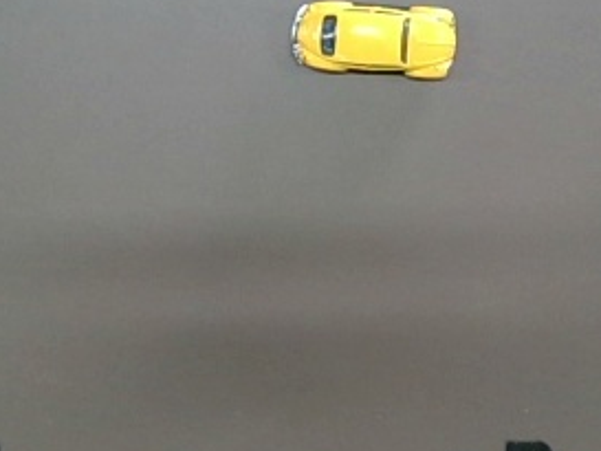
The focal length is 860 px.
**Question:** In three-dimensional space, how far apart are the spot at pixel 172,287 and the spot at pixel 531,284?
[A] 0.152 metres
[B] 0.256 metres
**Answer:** [B]

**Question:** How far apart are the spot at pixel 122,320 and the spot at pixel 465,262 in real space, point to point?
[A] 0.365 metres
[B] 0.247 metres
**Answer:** [B]

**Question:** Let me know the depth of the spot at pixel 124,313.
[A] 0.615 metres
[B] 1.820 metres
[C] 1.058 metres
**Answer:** [A]

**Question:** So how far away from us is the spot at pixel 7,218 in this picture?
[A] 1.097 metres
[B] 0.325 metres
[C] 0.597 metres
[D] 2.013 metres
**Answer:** [C]

